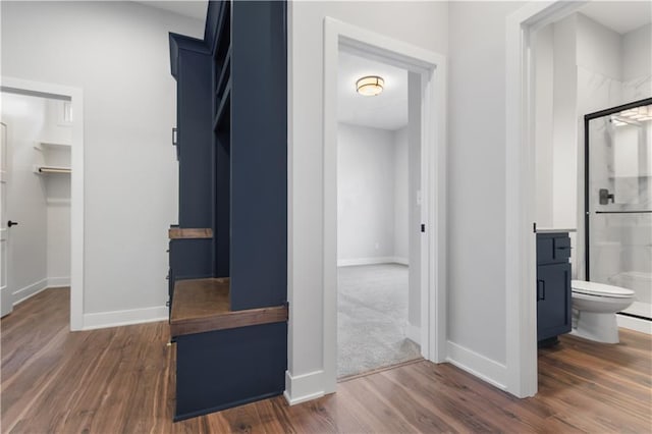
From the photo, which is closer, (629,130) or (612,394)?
(612,394)

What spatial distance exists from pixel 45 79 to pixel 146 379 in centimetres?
269

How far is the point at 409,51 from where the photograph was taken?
1.98 meters

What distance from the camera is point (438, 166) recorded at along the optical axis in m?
2.07

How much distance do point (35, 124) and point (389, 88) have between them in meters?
4.76

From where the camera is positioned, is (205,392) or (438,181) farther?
(438,181)

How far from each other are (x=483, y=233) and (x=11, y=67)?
3.91 meters

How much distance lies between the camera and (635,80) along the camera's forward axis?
315 centimetres

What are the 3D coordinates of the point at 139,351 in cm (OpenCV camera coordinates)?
(-137, 99, 225)

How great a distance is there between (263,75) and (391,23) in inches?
36.9

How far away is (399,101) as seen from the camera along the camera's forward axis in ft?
16.9

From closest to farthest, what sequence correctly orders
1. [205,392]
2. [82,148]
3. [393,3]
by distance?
[205,392] → [393,3] → [82,148]

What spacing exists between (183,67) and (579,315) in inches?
153

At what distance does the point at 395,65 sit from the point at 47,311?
407 centimetres

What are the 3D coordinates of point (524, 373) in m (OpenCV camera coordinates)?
(1.07, 0.84, 1.65)

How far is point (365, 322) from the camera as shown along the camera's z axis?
292cm

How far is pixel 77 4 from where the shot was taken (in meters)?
2.77

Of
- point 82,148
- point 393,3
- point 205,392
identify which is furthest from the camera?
point 82,148

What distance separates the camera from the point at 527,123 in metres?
1.68

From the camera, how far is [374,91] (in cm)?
430

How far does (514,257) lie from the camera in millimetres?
1685

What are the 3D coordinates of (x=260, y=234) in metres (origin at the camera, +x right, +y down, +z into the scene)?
(-0.35, 0.09, 1.63)

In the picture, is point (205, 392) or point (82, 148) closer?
point (205, 392)
